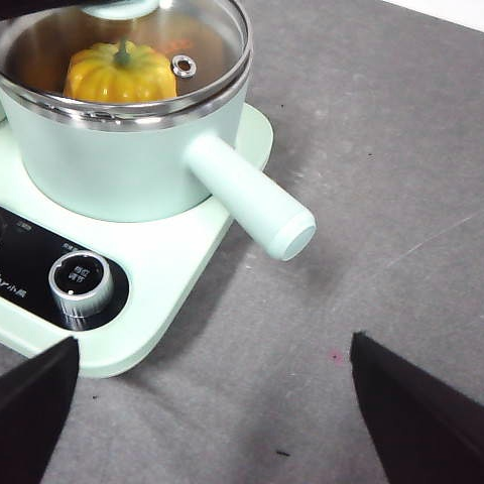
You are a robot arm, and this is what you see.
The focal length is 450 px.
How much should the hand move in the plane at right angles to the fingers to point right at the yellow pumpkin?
left 6.0cm / up 6.7cm
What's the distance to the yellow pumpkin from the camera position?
31.2cm
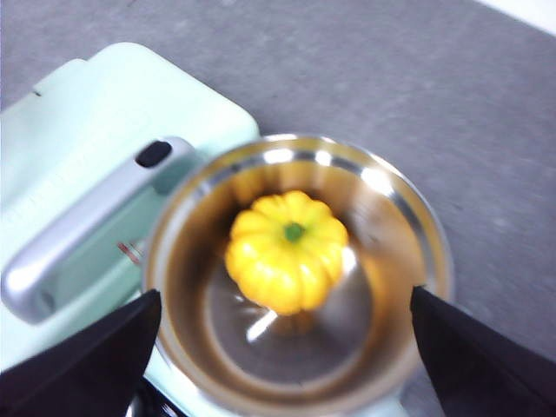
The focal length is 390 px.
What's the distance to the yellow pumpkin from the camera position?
24.1cm
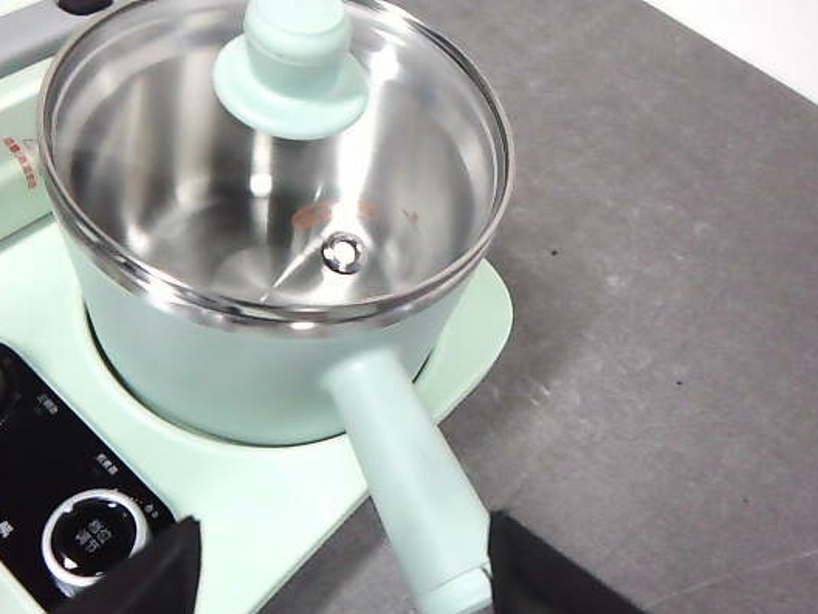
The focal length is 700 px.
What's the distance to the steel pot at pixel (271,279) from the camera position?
28.3cm
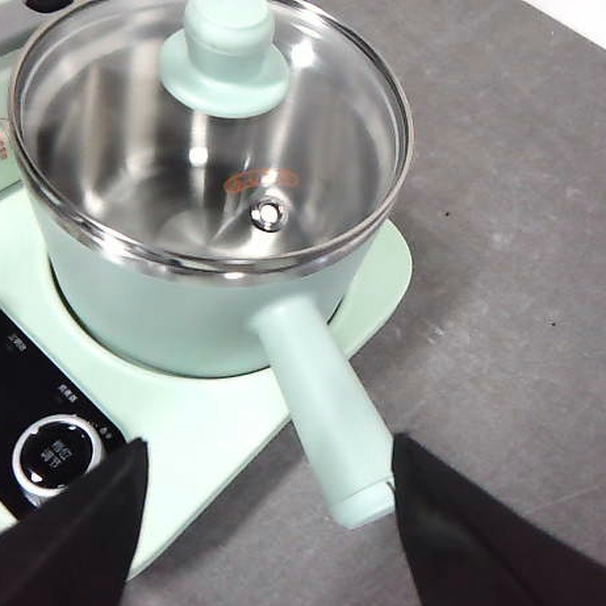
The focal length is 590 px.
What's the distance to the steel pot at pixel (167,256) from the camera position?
19.8cm
